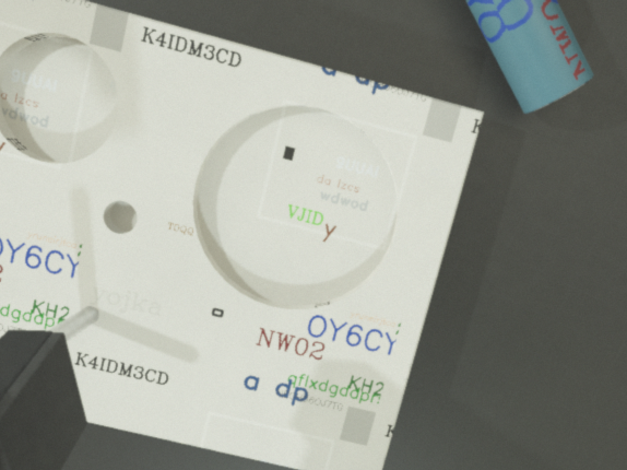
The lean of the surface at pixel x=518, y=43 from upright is 55 degrees.
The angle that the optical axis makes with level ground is 83 degrees.
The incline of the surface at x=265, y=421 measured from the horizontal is 0 degrees.
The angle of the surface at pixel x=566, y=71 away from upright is 82 degrees.
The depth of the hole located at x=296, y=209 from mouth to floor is 5 mm.
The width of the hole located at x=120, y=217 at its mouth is 8 mm.
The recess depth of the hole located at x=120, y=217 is 5 mm.
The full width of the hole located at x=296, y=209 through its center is 50 mm.
